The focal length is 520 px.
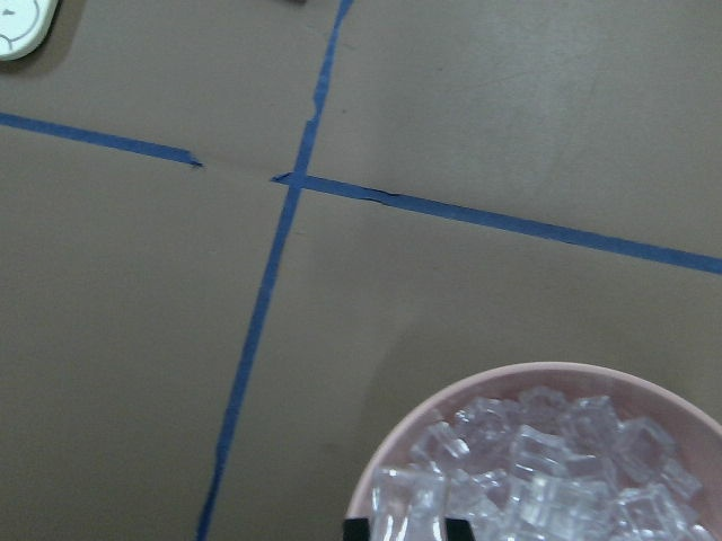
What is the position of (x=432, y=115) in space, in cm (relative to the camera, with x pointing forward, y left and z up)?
(37.1, -5.0, 10.9)

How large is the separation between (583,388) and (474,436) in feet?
0.21

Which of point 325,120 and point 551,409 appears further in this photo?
point 325,120

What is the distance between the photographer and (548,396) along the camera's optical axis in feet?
0.93

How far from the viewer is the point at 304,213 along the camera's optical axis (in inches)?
14.61

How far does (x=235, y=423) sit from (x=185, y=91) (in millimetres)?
249

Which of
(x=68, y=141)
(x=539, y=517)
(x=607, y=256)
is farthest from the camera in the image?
(x=68, y=141)

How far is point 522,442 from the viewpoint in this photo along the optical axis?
0.911 ft

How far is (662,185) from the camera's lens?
343 millimetres

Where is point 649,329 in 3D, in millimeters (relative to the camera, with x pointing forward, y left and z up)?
(329, -181, -39)

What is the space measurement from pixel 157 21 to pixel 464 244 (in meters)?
0.30

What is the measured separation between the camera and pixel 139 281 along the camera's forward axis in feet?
1.24

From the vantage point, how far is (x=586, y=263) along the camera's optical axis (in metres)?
0.34

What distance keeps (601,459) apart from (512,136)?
212 mm

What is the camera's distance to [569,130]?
14.03 inches

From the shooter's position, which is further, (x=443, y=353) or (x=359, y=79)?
(x=359, y=79)

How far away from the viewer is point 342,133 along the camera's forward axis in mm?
377

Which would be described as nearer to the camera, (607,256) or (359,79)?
(607,256)

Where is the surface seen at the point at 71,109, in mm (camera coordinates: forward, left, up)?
(410, 229, 125)

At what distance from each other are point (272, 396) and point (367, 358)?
0.07 meters

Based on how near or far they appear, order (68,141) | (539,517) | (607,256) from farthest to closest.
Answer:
(68,141) > (607,256) > (539,517)

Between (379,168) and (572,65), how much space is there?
0.15 m

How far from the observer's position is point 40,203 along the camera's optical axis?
0.40 meters
